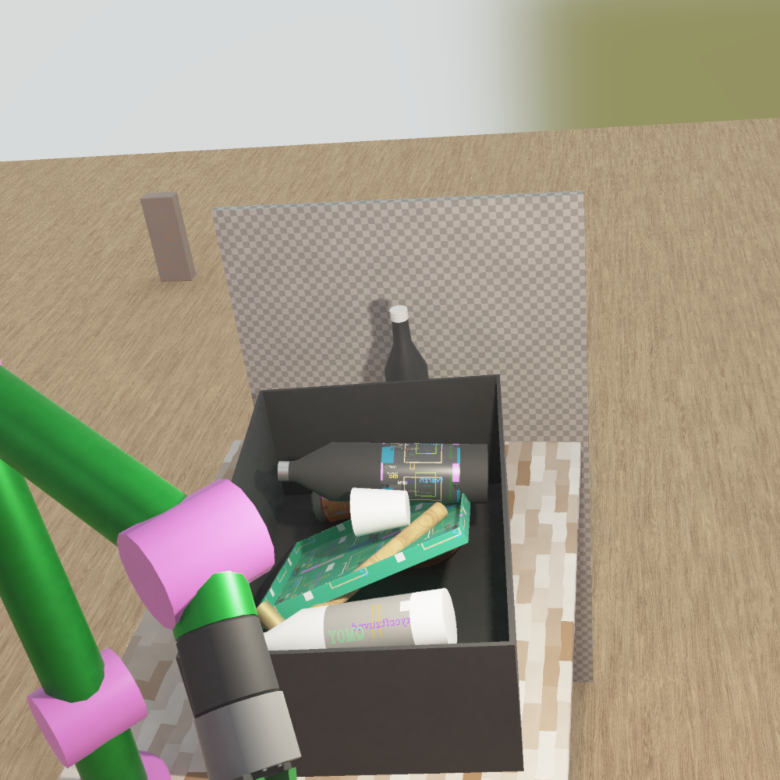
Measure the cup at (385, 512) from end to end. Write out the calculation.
Actual span ≈ 8.2 cm
Endpoints: (351, 512), (409, 512)
Span in the image = 409 − 351 = 58 px
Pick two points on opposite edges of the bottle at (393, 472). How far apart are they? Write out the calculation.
Actual span ≈ 31.1 cm
Endpoints: (277, 471), (487, 473)
Span in the image = √((487 − 277)² + (473 − 471)²) = 210 px
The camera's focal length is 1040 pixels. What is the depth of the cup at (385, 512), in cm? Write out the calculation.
Distance from the camera = focal length × actual span / span in the image = 1040 × 8.2 / 58 = 147.0 cm
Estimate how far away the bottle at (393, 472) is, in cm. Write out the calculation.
Distance from the camera = focal length × actual span / span in the image = 1040 × 31.1 / 210 = 154.0 cm
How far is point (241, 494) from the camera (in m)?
0.924
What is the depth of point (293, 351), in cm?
208.3
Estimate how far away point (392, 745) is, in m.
1.294
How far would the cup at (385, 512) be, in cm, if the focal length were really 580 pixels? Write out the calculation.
Distance from the camera = focal length × actual span / span in the image = 580 × 8.2 / 58 = 82.0 cm
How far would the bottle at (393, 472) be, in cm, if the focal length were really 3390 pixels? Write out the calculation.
Distance from the camera = focal length × actual span / span in the image = 3390 × 31.1 / 210 = 502.0 cm
